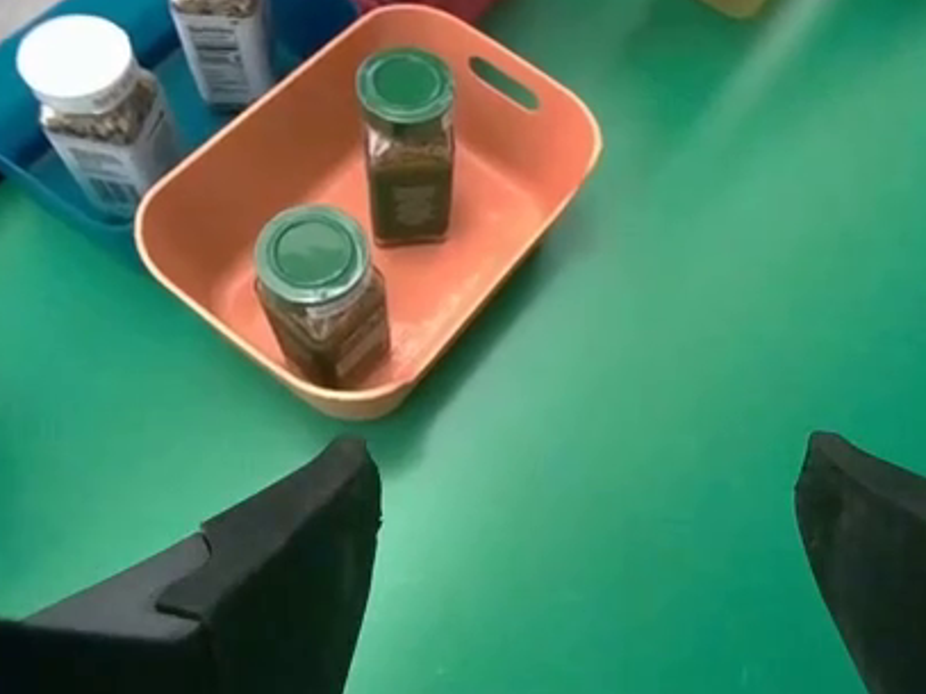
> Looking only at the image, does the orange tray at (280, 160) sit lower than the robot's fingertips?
No
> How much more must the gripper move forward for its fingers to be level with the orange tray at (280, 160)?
11.8 inches
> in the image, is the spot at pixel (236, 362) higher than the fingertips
Yes
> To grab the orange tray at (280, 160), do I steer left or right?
Left
